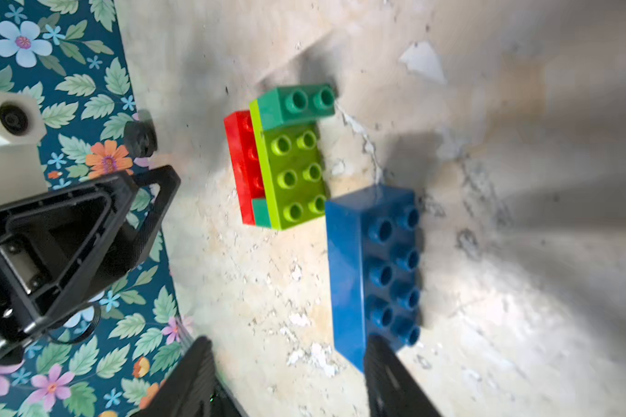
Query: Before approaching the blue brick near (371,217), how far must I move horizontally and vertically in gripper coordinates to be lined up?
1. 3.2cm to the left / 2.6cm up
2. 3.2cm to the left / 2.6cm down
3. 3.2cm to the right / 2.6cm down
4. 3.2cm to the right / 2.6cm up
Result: 4.
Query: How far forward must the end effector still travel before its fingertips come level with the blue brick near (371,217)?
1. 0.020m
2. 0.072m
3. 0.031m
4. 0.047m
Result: 3.
